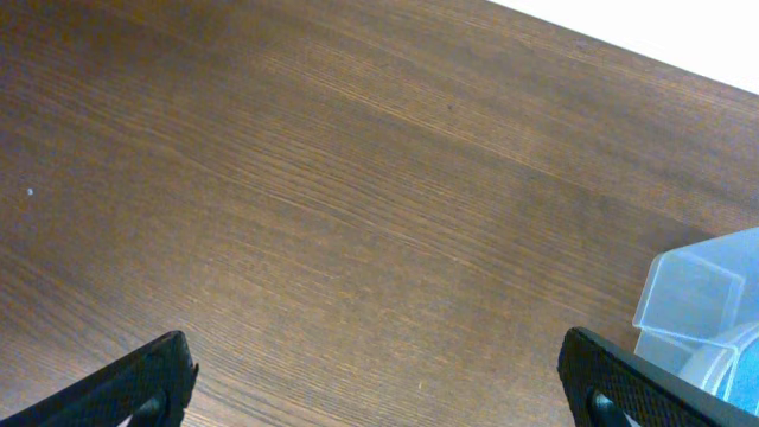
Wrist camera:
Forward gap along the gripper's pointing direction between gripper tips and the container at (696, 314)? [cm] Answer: 16.9
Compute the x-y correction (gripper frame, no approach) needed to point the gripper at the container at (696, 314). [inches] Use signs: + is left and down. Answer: -10.0, 5.3
